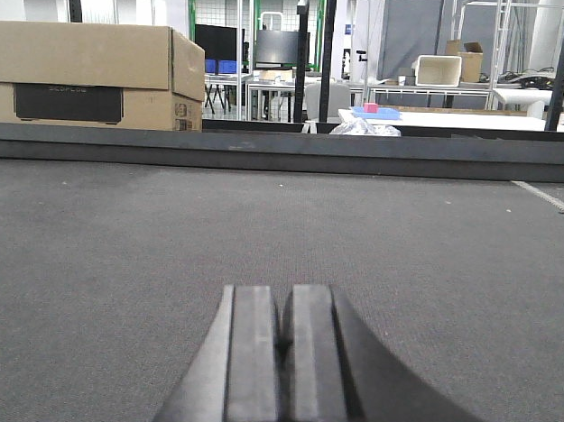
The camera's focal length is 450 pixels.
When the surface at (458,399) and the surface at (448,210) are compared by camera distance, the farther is the surface at (448,210).
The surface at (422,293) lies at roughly 477 mm from the camera.
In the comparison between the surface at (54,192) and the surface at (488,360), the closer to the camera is the surface at (488,360).
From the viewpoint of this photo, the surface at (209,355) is 91 mm away.
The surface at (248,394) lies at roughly 81 mm from the camera.
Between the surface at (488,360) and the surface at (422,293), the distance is 109 mm.
